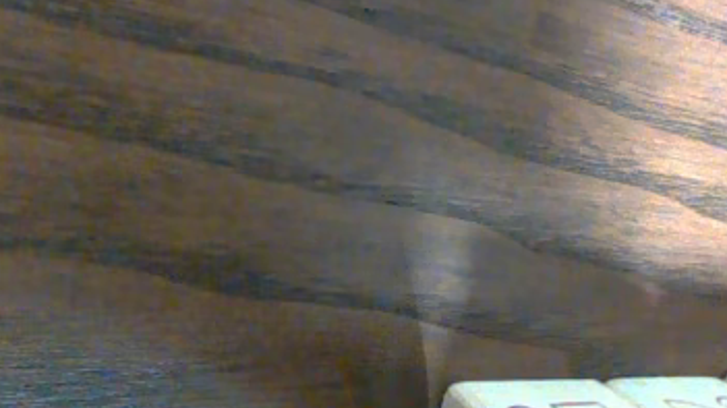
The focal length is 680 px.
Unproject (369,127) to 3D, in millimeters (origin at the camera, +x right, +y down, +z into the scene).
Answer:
(1, -9, 83)

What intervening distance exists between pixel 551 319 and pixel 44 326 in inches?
2.76

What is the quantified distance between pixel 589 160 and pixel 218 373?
59mm

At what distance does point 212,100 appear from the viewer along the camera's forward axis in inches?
2.95

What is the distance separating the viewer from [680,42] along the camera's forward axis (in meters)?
0.097

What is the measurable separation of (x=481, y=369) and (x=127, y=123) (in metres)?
0.061

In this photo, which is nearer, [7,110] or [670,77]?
[7,110]

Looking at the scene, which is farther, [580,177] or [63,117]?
[580,177]

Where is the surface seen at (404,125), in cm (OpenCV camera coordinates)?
(0.5, -1.0, 8.4)

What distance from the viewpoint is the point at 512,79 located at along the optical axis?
0.088 meters

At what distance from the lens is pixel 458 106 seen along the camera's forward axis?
8.7 centimetres

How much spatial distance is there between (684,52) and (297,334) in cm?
6.9

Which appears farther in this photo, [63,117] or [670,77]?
[670,77]

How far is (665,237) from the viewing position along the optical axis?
107 millimetres

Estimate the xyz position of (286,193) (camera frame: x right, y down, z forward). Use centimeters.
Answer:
(-0.9, -0.1, 8.1)

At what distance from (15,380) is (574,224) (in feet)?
0.248

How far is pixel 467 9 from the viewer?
8.3 centimetres

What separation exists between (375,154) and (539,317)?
1.52 inches

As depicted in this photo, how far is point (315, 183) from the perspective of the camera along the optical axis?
0.082 m

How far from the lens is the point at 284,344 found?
0.086 m

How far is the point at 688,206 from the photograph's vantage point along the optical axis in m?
0.107
